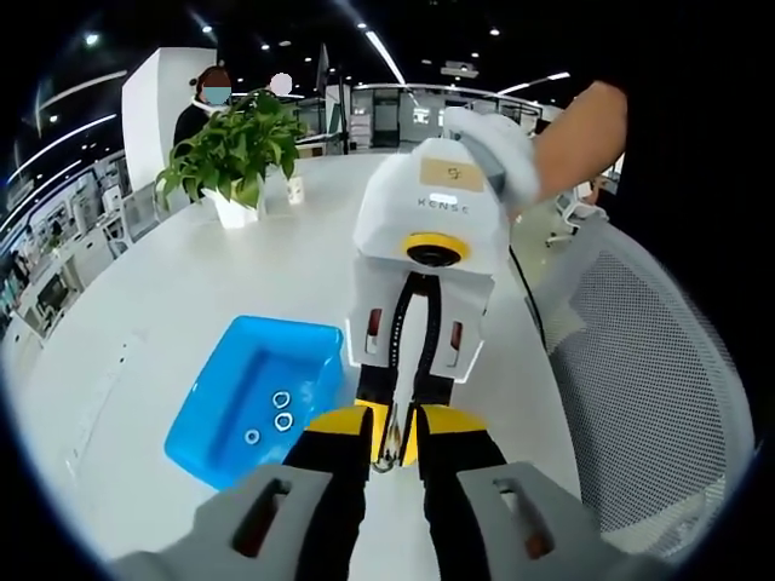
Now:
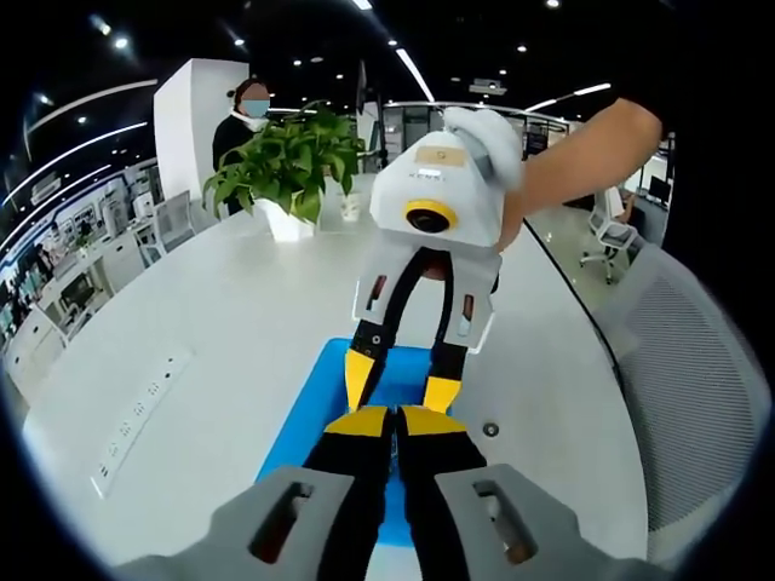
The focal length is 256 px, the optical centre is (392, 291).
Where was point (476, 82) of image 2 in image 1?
[448, 65]
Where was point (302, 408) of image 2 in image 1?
[208, 380]
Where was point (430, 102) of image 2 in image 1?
[401, 84]
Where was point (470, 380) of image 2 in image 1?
hidden
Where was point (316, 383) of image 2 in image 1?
[223, 357]
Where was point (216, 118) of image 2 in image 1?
[179, 107]
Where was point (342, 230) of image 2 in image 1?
[287, 213]
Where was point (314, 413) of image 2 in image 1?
[222, 385]
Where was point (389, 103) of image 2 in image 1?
[359, 85]
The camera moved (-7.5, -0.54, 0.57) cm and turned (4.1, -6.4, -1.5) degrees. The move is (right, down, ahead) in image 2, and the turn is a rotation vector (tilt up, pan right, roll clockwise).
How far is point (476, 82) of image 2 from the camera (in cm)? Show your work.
In image 1: (448, 65)
Lens distortion: too large to triangulate
Depth by eye ~ 374.5 cm
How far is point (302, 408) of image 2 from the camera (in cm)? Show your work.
In image 1: (208, 380)
Lens distortion: too large to triangulate
Depth by eye ~ 18.3 cm
